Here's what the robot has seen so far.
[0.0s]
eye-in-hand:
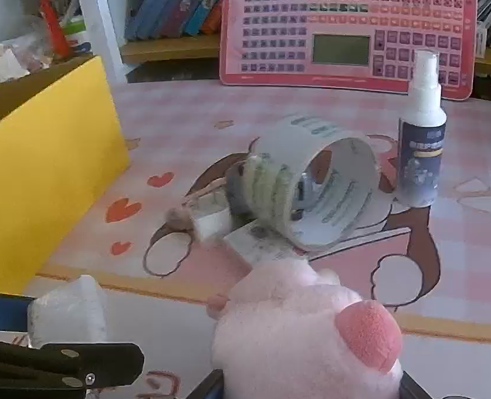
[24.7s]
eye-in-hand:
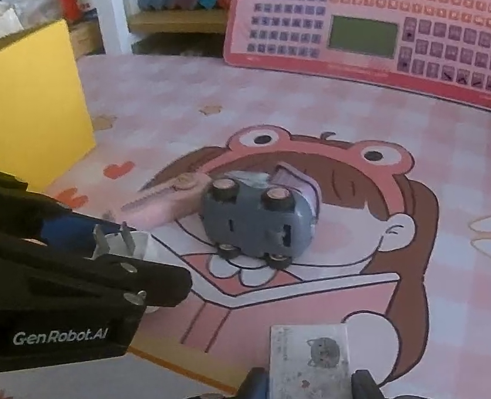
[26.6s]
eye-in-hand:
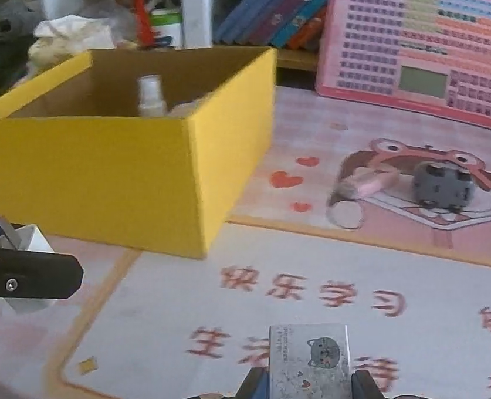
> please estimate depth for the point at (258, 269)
33.3 centimetres
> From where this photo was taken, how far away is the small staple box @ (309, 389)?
12.9 centimetres
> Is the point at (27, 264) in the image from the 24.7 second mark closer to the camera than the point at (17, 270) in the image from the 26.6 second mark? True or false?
true
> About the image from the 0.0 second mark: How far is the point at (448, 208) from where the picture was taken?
30.7 centimetres
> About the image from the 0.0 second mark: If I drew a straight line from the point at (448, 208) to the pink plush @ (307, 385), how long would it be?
24.9 centimetres
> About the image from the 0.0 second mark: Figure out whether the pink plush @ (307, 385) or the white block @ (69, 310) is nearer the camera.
the pink plush
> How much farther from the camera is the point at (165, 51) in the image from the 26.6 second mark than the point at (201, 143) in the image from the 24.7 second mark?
13.4 centimetres
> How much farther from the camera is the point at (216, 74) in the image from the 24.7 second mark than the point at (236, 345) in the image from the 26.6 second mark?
20.2 centimetres
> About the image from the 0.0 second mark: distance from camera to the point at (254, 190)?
27.0 centimetres
